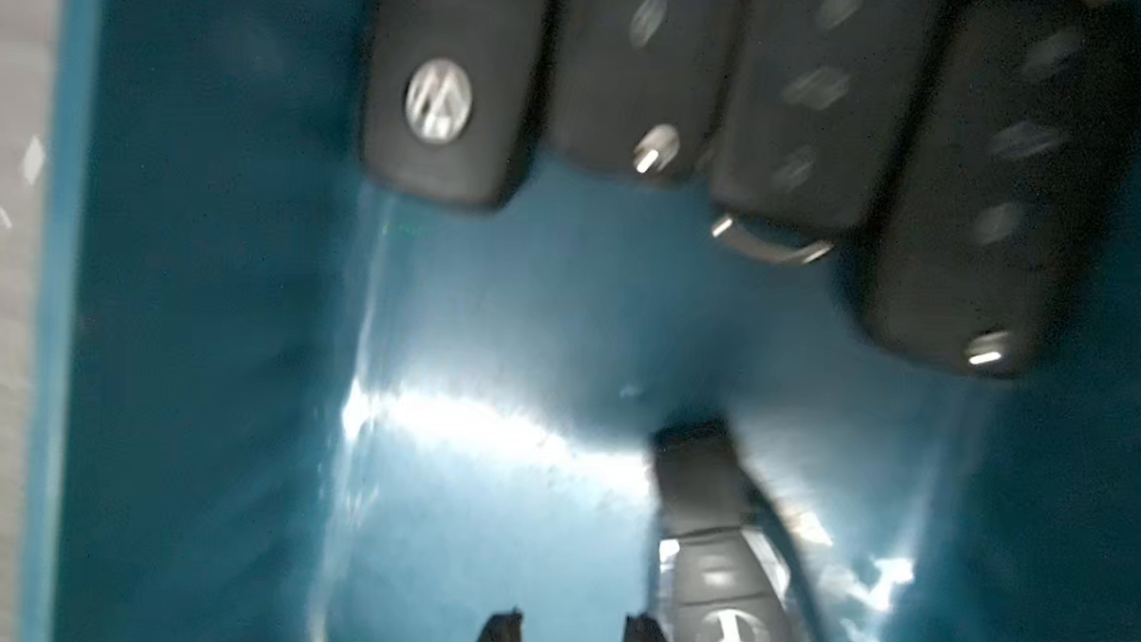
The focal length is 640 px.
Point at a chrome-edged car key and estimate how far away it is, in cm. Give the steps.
Pixel: (1019, 151)
Opposite edges: (915, 136), (1108, 203)
Size in pixels = sqrt((1108 - 915)^2 + (203 - 136)^2) = 204 px
Physical size ≈ 3.2 cm
Distance = focal length * physical size / size in pixels = 640 * 3.2 / 204 = 10.0 cm
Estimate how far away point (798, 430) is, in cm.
13.2
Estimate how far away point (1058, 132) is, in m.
0.10
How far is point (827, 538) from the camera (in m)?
0.14
